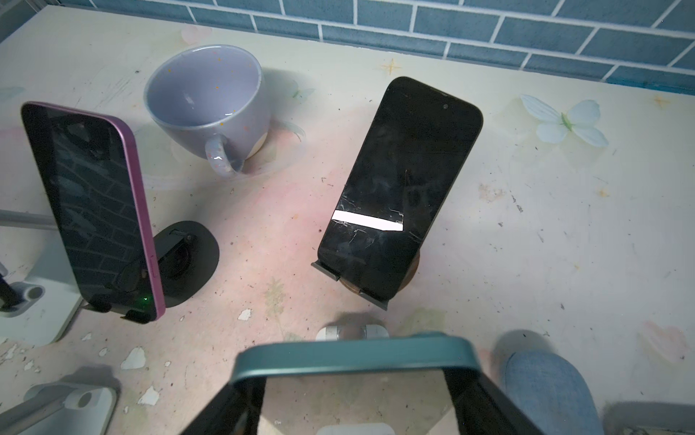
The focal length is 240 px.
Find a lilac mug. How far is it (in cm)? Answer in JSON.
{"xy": [205, 102], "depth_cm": 28.5}
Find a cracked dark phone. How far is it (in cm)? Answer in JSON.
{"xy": [399, 189], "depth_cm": 18.3}
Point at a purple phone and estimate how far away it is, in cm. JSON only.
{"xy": [95, 203], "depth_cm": 16.7}
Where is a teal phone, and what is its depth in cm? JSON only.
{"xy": [353, 352], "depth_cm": 6.4}
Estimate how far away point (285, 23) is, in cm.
42.8
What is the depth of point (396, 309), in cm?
23.7
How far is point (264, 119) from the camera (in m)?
0.273
